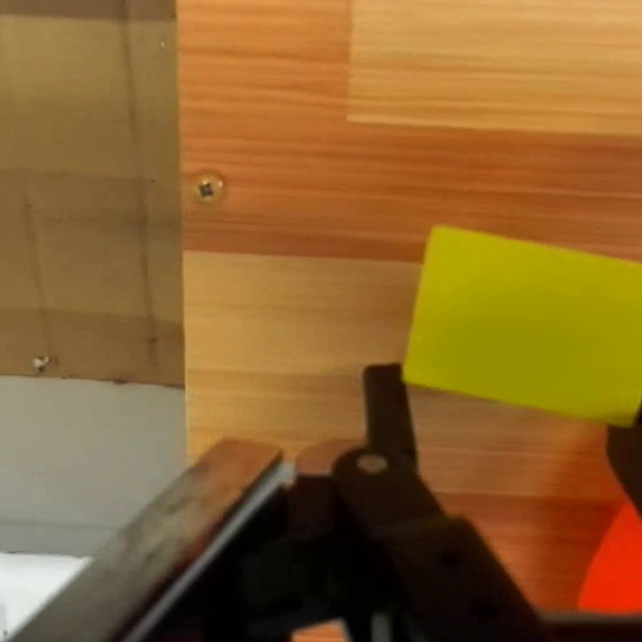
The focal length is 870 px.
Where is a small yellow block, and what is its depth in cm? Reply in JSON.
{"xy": [539, 316], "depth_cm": 15.2}
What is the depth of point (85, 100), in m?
0.280
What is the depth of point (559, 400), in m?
0.155
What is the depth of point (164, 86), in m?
0.277
